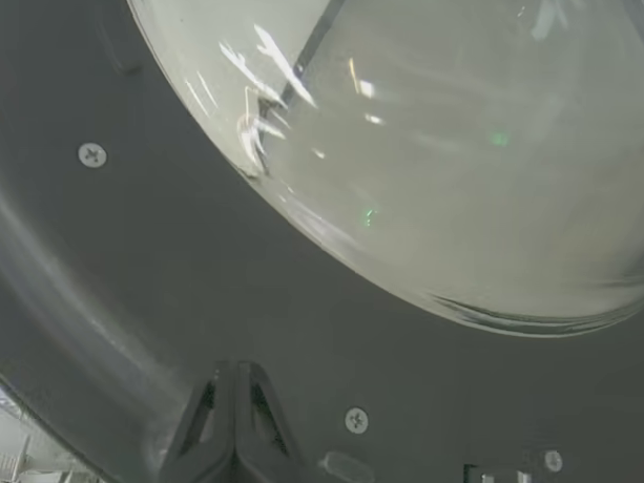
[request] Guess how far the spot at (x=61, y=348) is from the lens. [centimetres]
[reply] approx. 9.1 cm
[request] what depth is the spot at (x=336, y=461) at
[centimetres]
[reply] approx. 11.0 cm
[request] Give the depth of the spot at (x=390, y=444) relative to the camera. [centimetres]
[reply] approx. 11.5 cm
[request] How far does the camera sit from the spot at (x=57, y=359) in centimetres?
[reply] approx. 8.9 cm
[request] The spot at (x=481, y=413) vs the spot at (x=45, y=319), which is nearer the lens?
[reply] the spot at (x=45, y=319)
